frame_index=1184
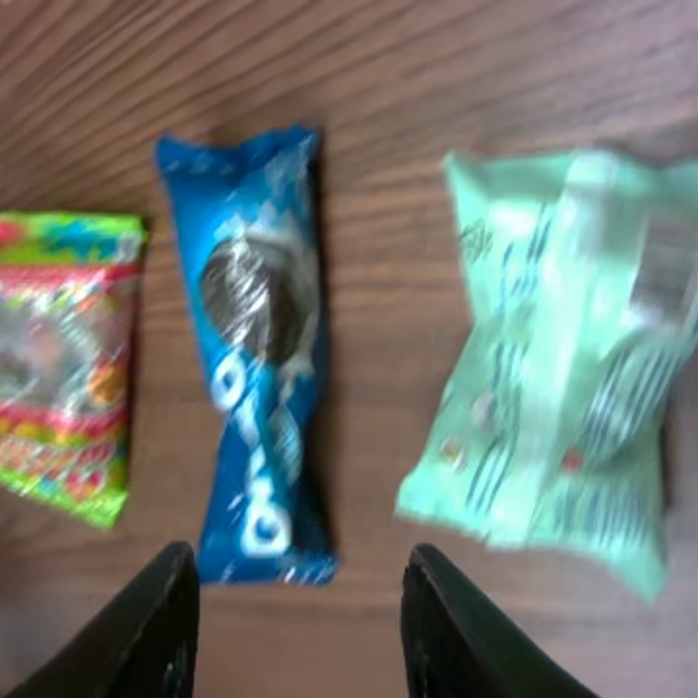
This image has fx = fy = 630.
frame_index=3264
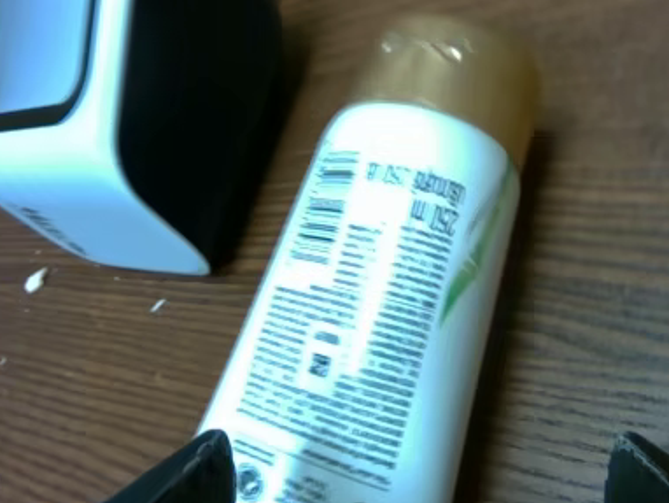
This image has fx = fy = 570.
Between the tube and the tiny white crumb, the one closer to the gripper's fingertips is the tube.
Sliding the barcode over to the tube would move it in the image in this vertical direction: down.
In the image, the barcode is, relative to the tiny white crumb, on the right.
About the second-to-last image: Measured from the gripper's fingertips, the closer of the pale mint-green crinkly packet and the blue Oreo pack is the pale mint-green crinkly packet.
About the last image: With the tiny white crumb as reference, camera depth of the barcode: closer.
